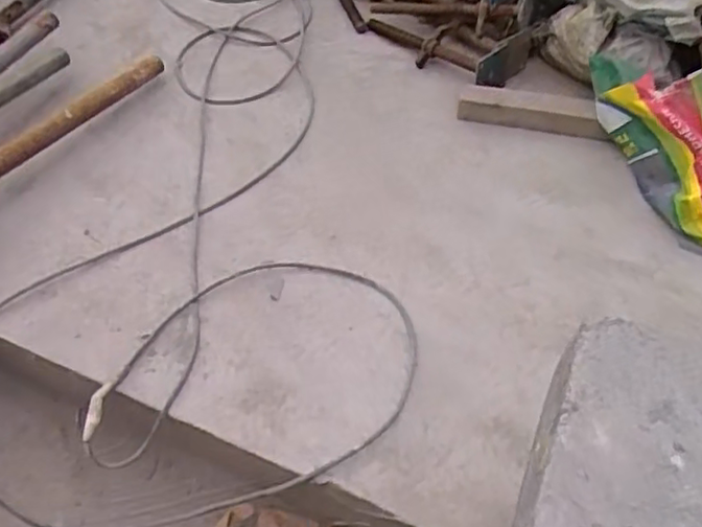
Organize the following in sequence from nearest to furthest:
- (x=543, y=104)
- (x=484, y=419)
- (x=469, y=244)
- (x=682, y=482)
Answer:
(x=682, y=482) → (x=484, y=419) → (x=469, y=244) → (x=543, y=104)

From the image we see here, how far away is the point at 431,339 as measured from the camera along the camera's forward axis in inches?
48.29

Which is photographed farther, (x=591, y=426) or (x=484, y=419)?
(x=484, y=419)

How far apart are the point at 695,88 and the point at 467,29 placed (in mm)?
613

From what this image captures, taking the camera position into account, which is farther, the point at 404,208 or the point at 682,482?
the point at 404,208

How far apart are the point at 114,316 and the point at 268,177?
18.12 inches

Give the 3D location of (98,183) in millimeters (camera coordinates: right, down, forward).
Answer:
(-565, -179, 1479)

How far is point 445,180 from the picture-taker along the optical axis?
1.52 metres

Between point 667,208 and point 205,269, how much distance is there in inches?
37.43

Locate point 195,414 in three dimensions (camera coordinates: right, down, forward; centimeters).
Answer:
(-25.7, 24.7, 113.2)

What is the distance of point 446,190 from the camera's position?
1.51m

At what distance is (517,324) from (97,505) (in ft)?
2.76

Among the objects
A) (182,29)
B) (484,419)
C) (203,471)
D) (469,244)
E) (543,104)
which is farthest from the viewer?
(182,29)

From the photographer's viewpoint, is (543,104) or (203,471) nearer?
(203,471)

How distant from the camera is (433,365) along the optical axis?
3.921 feet

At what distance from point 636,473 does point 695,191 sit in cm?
104.7

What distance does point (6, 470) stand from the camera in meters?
1.30

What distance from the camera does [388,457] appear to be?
3.603 feet

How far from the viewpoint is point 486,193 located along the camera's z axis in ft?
4.93

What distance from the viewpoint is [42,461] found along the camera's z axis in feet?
4.29

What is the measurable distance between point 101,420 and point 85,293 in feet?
0.89

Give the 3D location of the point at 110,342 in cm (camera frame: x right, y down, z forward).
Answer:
(-43.0, 13.9, 120.6)

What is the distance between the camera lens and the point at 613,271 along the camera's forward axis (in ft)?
4.45
